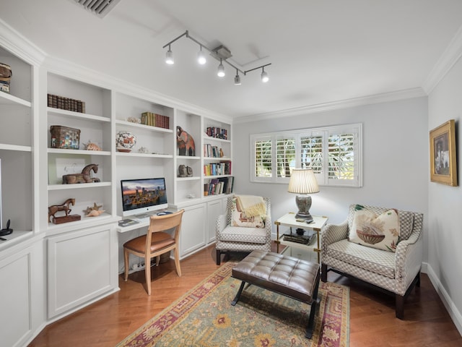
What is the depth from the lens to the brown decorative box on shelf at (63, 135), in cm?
202.0
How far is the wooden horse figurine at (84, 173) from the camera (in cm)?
218.5
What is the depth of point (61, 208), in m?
2.086
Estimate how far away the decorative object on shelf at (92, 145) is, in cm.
222.9
